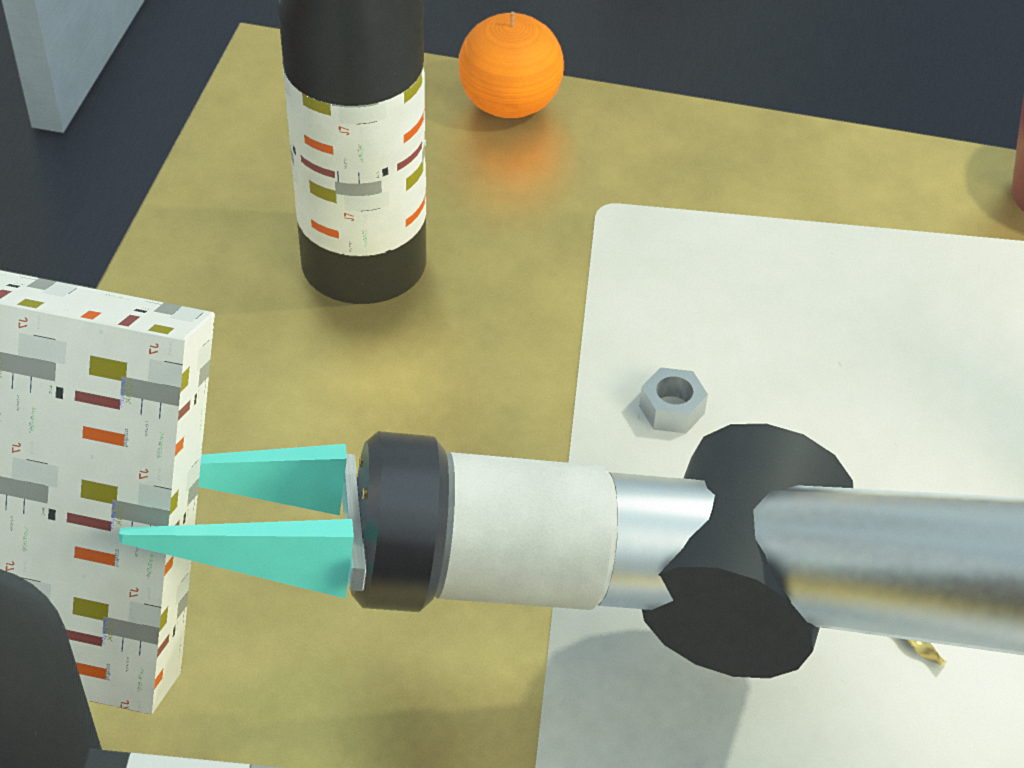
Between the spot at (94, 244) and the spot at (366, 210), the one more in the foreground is the spot at (366, 210).
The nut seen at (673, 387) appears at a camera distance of 38 in.
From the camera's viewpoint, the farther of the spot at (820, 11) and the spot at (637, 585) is the spot at (820, 11).
